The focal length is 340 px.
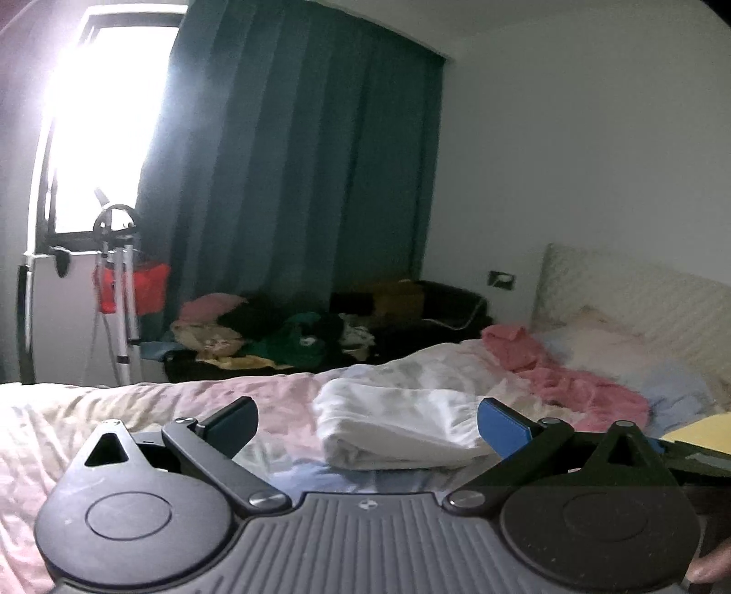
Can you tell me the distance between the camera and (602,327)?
123.7 cm

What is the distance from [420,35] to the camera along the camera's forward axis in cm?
178.7

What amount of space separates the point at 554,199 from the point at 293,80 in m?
1.540

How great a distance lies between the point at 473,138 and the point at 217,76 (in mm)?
1548

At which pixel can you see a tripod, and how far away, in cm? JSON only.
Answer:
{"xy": [119, 298], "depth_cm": 98.2}

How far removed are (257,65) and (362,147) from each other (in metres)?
0.801

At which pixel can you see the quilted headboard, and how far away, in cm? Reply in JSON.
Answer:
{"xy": [639, 298], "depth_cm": 114.7}

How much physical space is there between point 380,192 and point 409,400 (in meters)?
1.569

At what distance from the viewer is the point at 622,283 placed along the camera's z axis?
122.6 cm

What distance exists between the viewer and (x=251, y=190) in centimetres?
159.8

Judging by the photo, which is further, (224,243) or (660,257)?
(224,243)

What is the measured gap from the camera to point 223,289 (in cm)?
165.6

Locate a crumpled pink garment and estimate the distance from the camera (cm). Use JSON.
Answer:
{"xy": [561, 374], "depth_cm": 108.0}

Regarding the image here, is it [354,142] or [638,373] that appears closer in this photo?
[638,373]

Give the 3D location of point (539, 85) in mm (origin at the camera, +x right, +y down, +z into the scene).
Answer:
(950, -1335, 1467)

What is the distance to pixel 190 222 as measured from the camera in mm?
1475

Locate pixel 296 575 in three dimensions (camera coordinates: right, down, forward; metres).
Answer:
(-0.012, 0.040, 0.041)

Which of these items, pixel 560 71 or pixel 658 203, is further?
pixel 560 71

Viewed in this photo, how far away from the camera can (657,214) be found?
3.560 ft

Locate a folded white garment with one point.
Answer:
(402, 424)

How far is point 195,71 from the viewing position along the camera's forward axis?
1236 mm

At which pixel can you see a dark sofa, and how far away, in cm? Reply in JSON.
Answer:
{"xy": [411, 326], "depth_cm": 169.2}

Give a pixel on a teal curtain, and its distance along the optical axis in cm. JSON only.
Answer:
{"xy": [297, 160], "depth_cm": 167.6}
